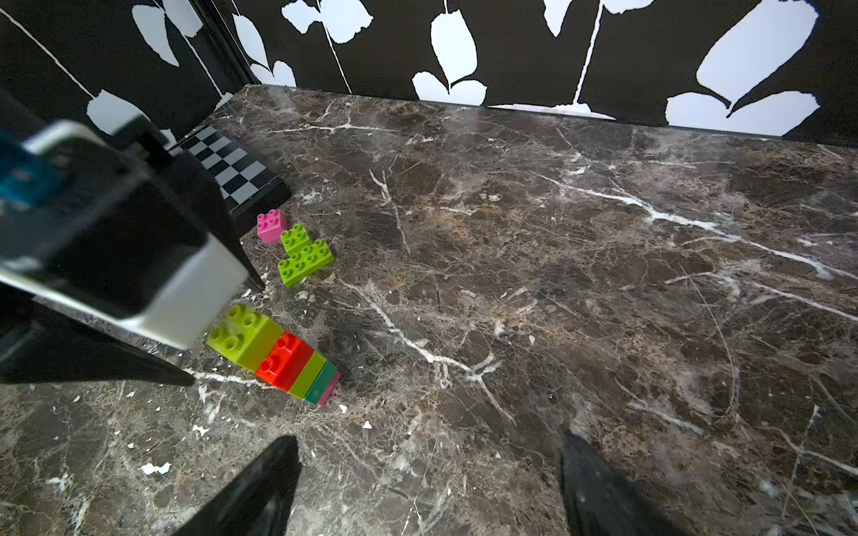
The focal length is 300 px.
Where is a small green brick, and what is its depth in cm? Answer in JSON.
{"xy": [305, 261], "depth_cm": 36.5}
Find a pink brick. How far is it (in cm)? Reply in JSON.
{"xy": [272, 224], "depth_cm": 39.2}
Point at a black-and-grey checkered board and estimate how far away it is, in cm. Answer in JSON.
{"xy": [239, 172], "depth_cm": 45.5}
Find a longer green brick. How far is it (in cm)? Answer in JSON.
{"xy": [317, 362], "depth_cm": 22.9}
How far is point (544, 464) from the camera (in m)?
0.227
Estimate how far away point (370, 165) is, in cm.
45.6
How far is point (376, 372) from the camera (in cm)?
28.7
